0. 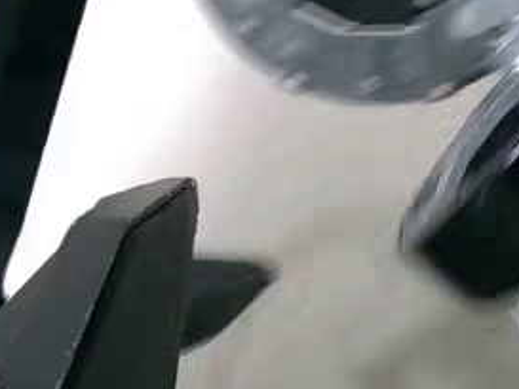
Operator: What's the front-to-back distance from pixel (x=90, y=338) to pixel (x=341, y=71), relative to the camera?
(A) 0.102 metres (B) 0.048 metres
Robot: A
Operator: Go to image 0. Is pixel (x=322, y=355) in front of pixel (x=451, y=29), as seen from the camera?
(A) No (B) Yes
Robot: A
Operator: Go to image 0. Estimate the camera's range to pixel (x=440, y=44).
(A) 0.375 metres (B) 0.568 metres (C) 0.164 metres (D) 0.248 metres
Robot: C
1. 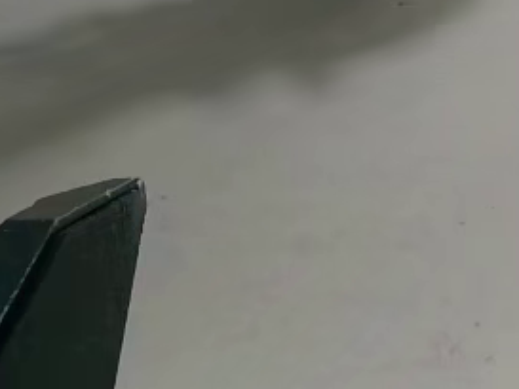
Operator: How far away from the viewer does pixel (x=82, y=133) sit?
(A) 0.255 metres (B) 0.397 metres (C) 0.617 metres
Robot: A
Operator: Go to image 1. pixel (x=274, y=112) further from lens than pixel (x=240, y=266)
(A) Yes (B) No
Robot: A
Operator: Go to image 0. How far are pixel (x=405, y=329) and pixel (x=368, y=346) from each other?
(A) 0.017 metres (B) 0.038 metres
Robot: A
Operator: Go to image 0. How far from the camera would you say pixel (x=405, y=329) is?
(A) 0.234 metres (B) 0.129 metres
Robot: A
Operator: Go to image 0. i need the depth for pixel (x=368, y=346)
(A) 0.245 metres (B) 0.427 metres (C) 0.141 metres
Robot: A
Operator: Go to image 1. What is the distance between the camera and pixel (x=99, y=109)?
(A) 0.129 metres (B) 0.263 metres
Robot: B
